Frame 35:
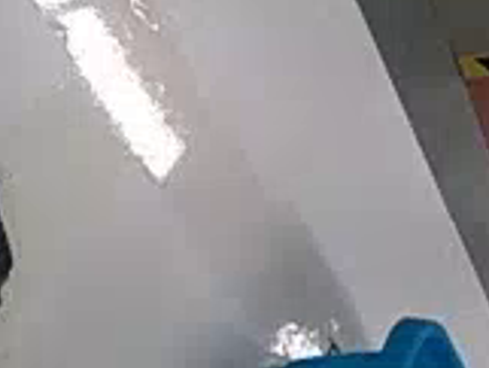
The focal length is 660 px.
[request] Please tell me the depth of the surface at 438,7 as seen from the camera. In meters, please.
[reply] 2.41 m
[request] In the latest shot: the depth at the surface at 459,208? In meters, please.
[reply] 2.52 m
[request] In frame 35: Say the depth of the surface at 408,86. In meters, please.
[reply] 2.24 m
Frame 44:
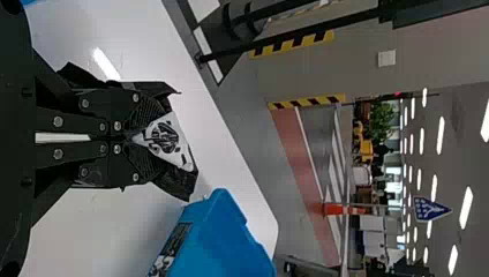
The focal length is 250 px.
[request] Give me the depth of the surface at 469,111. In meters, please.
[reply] 4.67 m
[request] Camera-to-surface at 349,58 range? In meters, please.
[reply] 2.14 m
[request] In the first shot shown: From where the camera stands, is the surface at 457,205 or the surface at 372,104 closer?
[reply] The surface at 372,104
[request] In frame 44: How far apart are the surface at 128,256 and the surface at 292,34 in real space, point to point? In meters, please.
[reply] 1.37 m
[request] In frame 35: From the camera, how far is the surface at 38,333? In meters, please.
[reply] 0.25 m
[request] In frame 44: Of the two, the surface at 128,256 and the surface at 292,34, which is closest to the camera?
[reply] The surface at 128,256
